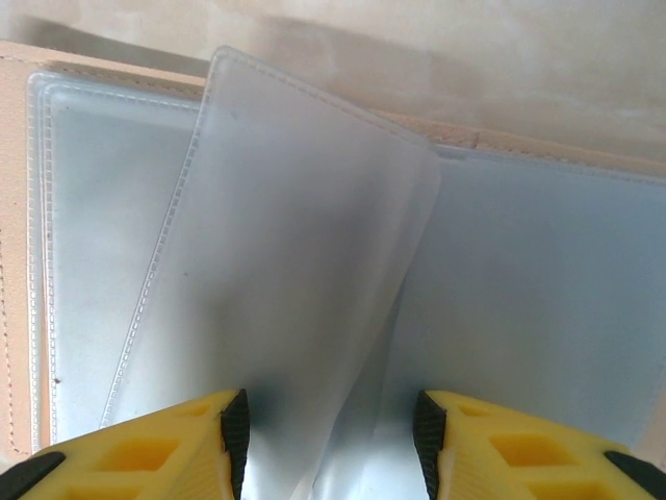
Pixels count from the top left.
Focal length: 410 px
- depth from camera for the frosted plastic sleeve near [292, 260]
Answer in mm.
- 85 mm
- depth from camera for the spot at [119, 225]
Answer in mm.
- 91 mm
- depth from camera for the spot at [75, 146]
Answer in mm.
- 91 mm
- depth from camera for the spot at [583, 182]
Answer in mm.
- 79 mm
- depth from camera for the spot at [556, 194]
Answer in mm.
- 79 mm
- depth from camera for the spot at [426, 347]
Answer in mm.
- 87 mm
